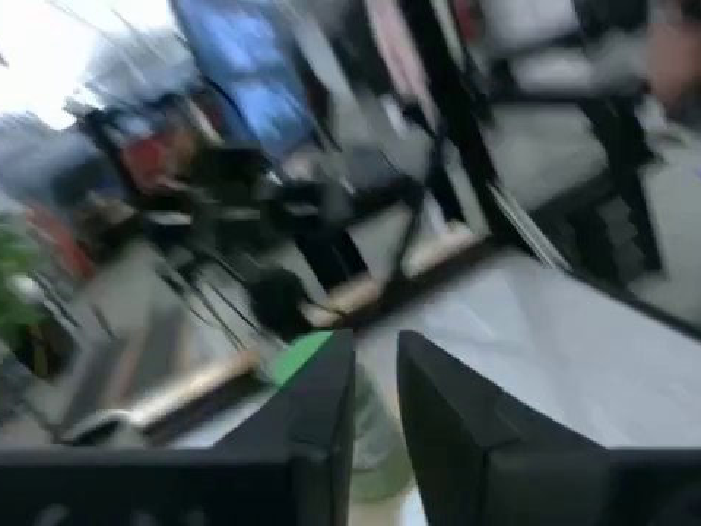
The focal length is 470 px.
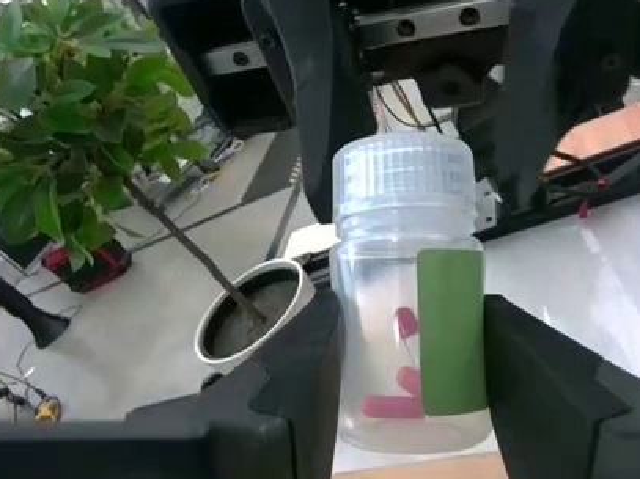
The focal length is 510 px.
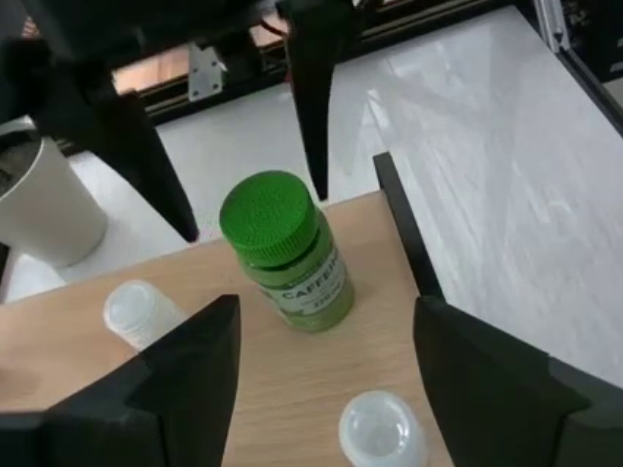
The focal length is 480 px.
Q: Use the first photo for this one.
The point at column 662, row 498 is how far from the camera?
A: 36 mm
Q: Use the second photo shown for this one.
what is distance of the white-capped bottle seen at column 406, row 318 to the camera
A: 99 mm
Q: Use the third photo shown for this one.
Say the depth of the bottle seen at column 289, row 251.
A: 215 mm
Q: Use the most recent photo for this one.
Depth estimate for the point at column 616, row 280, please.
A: 411 mm
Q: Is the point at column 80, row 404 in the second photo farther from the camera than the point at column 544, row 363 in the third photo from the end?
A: yes
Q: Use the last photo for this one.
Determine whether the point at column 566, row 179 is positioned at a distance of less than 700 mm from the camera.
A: yes
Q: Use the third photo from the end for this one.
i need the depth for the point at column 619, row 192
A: 804 mm
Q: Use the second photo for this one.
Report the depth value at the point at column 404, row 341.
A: 98 mm
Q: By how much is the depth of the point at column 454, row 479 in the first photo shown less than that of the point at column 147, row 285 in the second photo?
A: 3282 mm
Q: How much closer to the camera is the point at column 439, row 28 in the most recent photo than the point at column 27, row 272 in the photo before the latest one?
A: 3466 mm
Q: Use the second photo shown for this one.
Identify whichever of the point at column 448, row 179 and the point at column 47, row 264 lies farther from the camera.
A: the point at column 47, row 264
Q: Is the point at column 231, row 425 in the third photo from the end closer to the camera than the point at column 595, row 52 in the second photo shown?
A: no
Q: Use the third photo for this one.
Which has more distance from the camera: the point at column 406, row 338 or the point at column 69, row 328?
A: the point at column 69, row 328
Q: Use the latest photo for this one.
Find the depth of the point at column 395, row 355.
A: 271 mm
